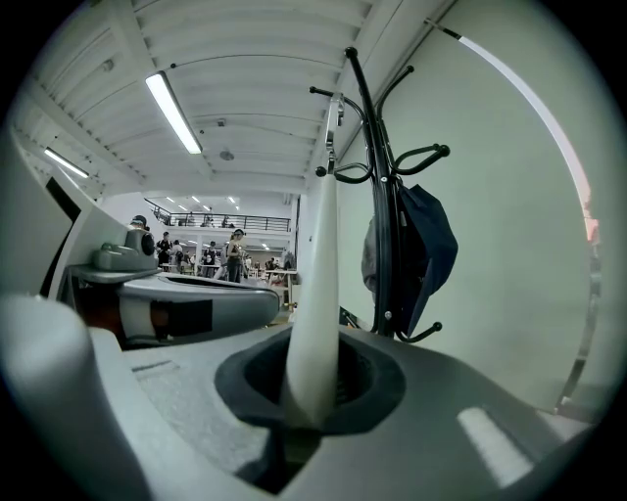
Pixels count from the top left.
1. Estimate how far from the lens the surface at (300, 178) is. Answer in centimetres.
approx. 280.6 centimetres
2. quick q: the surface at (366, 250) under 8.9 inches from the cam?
nope
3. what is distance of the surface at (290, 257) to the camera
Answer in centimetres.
approx. 352.6 centimetres
